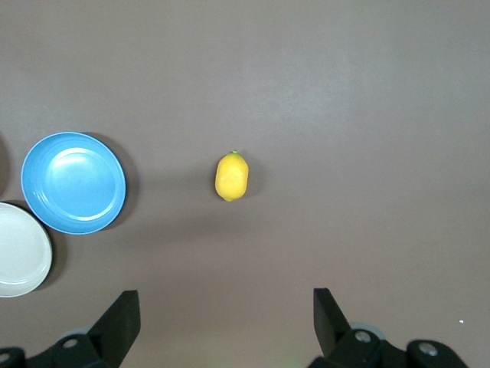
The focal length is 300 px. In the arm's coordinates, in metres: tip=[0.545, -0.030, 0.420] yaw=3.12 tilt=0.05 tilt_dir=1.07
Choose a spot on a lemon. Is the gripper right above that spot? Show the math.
Lemon: pixel (230, 176)
Going straight down, the gripper lands at: (243, 185)
Gap right in the image ≈ -0.022 m
Gap up in the image ≈ 0.017 m
Image right, in the arm's axes = (cos(yaw), sin(yaw)) = (cos(3.12), sin(3.12)) = (-1.000, 0.022)
Image up, in the arm's axes = (-sin(yaw), cos(yaw)) = (-0.022, -1.000)
Move = gap right * image right + gap up * image up = -0.022 * (-1.000, 0.022) + 0.017 * (-0.022, -1.000) = (0.022, -0.017) m
Target = tip + move = (0.545, -0.030) + (0.022, -0.017) = (0.567, -0.047) m
Distance to move = sqrt(0.022^2 + (-0.017)^2) = 0.028 m
Lined up (within 0.02 m)? 0.028 >= 0.02, so no
